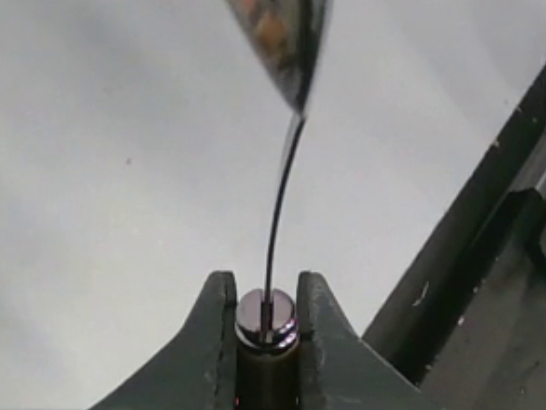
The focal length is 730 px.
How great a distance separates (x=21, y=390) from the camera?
252mm

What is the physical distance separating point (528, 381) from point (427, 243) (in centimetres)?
10.1

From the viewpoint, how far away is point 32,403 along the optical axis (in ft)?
0.832

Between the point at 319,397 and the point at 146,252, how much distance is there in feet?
0.669

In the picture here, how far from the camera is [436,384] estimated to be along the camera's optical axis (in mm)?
362

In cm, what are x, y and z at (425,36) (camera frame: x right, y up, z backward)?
(8.1, 8.9, -38.4)

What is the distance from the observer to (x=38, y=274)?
259 millimetres

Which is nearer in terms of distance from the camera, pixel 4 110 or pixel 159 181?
pixel 4 110

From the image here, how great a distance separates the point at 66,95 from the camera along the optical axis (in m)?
0.271

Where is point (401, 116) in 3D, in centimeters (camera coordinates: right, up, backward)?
(6.5, 4.5, -36.8)

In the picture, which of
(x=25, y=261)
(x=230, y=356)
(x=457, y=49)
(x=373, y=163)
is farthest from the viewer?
(x=457, y=49)

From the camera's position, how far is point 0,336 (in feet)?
0.819

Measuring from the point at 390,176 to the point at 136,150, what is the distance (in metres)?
0.134

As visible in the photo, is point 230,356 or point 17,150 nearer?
point 230,356

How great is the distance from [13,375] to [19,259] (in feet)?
0.130

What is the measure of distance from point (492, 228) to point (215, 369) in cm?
33.5

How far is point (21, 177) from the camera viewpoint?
0.849 ft

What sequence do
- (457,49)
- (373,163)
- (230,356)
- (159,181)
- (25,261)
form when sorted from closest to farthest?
(230,356), (25,261), (159,181), (373,163), (457,49)

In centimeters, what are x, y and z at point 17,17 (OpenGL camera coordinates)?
(-9.2, 6.8, -26.3)

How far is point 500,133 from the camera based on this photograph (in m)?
0.413

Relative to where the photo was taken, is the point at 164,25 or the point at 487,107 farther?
the point at 487,107

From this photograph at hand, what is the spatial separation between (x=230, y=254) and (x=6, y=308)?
0.302ft

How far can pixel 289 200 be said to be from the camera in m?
0.324
